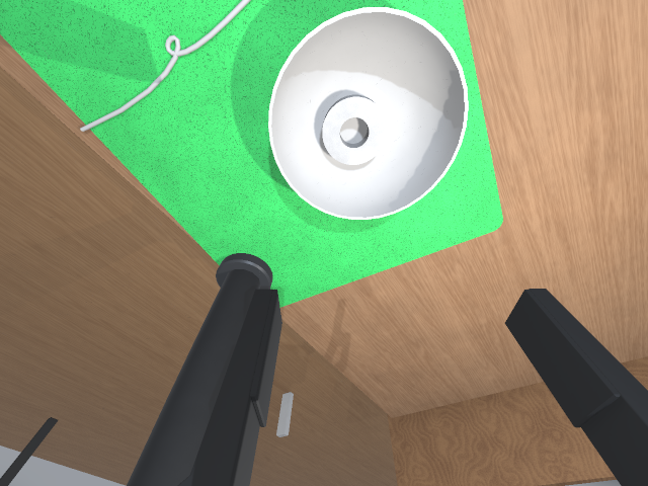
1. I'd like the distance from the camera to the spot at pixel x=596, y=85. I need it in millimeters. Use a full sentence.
The camera sees the spot at pixel x=596, y=85 at a depth of 286 mm.
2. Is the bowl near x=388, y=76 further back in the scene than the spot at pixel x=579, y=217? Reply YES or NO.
NO.
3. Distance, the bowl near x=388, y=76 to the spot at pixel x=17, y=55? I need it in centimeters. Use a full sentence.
The direct distance between the bowl near x=388, y=76 and the spot at pixel x=17, y=55 works out to 39.9 cm.
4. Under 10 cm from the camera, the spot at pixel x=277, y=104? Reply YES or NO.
NO.
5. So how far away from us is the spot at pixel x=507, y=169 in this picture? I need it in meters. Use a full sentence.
Seen from the camera, the spot at pixel x=507, y=169 lies at a depth of 0.340 m.
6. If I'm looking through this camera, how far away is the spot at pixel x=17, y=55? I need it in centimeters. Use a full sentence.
From the viewpoint of this photo, the spot at pixel x=17, y=55 is 29.0 cm away.
